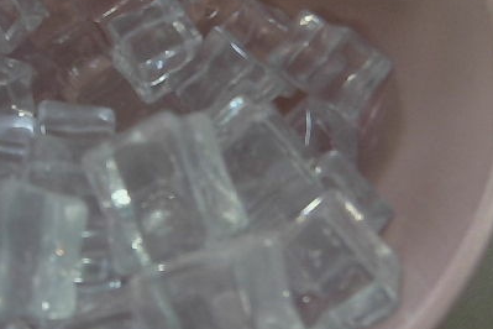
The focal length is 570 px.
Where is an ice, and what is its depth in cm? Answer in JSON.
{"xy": [155, 38], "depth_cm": 20.1}
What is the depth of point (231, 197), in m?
0.13
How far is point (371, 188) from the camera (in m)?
0.15
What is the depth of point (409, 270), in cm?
12.5
